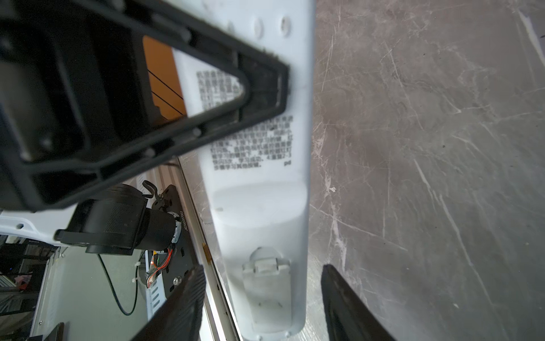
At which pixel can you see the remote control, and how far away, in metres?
[265, 206], 0.087 metres

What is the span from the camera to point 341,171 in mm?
246

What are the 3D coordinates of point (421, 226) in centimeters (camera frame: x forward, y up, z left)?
(18.6, -5.6, -15.1)

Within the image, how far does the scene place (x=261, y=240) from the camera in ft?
0.30

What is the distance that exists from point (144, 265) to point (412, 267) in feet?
1.40

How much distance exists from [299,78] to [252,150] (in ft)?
0.10

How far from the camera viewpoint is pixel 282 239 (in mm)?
94

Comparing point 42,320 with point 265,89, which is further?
point 42,320

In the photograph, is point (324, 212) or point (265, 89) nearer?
point (265, 89)

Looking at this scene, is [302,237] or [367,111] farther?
[367,111]

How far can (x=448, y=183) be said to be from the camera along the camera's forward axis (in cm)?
18.7

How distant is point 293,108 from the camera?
69mm

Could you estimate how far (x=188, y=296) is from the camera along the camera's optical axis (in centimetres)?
7.1

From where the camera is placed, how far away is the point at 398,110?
0.24 metres

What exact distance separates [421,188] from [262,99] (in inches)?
8.43

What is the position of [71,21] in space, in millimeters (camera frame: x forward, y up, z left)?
(51, 36, 52)

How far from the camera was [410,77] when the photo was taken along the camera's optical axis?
24.7 centimetres
